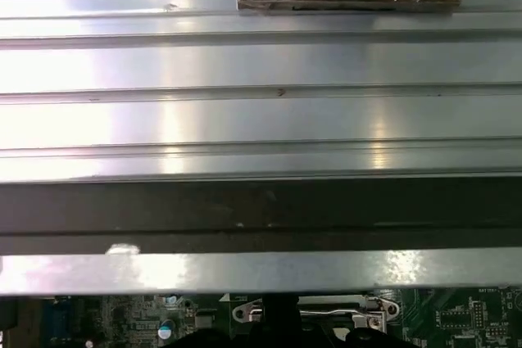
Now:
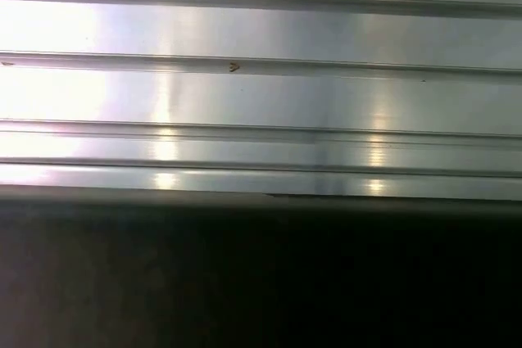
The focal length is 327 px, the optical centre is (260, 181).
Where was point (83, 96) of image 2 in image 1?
[158, 123]
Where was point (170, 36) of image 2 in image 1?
[229, 70]
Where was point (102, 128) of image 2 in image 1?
[175, 149]
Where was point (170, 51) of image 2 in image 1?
[230, 83]
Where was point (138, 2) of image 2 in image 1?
[202, 43]
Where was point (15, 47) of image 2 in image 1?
[102, 86]
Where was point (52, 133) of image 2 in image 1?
[134, 154]
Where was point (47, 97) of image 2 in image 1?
[129, 125]
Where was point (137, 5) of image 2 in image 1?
[201, 46]
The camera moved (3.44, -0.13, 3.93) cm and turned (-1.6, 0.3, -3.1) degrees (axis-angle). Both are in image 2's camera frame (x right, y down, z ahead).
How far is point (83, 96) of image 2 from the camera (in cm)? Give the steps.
Match in image 1: (158, 123)
Lens distortion: small
Without the rotation = (158, 123) rotated by (1.6, -0.3, 3.1) degrees = (159, 108)
Disparity in x = 159 - 83 = 76 px
Pixels from centre = 159 - 260 = -101 px
Depth = (focal length × move right - pixels from centre × move ahead) / disparity = (327 × 3.44 - (-101) × 3.93) / 76 = (1124.88 - (-396.93)) / 76 = 1521.81 / 76 = 20.0 cm
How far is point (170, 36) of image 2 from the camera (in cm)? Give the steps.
Match in image 1: (229, 70)
Lens distortion: small
Without the rotation = (229, 70) rotated by (1.6, -0.3, 3.1) degrees = (233, 58)
Disparity in x = 233 - 170 = 63 px
Pixels from centre = 233 - 260 = -27 px
Depth = (focal length × move right - pixels from centre × move ahead) / disparity = (327 × 3.44 - (-27) × 3.93) / 63 = (1124.88 - (-106.11)) / 63 = 1230.99 / 63 = 19.5 cm
